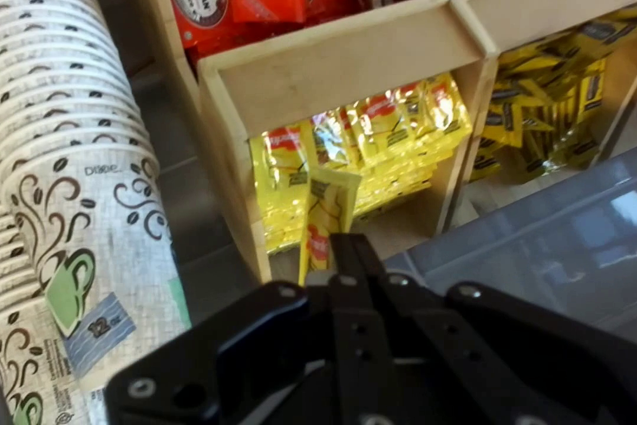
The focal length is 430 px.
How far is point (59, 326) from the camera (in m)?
0.213
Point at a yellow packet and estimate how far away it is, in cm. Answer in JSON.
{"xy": [504, 119], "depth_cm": 28.5}
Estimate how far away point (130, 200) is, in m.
0.227
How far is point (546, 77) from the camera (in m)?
0.271
